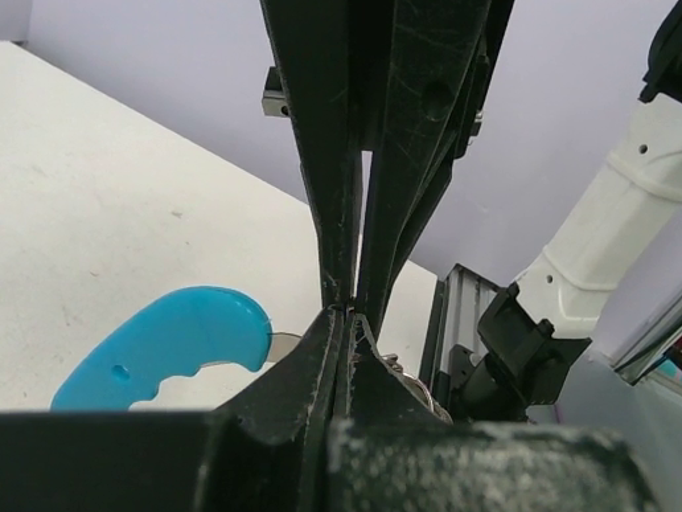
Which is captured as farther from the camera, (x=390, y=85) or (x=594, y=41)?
(x=594, y=41)

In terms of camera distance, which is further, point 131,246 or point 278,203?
point 278,203

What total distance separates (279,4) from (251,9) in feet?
2.140

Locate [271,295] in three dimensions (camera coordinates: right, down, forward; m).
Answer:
(-0.072, 0.041, 0.548)

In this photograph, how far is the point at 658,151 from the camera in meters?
0.351

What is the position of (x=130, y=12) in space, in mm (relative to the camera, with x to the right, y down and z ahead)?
(-300, -346, 750)

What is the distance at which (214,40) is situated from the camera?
2.413 ft

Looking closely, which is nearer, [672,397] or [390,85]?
[390,85]

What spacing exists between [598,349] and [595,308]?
41.7 cm

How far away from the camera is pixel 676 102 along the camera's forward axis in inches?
13.43

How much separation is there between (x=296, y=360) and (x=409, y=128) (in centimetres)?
6.7

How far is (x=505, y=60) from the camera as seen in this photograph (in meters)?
0.651

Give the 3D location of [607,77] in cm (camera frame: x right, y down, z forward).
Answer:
(33.0, -22.1, 62.8)

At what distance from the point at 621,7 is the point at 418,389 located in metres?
0.500

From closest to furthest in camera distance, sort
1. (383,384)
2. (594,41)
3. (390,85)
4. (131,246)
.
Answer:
1. (383,384)
2. (390,85)
3. (131,246)
4. (594,41)

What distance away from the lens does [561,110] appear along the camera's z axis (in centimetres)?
65.8

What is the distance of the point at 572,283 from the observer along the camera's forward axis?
404 mm

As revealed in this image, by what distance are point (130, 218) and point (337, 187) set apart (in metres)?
0.463

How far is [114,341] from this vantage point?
17.1cm

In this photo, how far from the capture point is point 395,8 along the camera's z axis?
119mm

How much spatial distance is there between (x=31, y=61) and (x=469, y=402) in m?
0.734

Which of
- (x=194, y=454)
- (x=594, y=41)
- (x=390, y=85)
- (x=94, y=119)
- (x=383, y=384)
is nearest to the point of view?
(x=194, y=454)

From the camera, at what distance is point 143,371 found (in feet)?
0.560
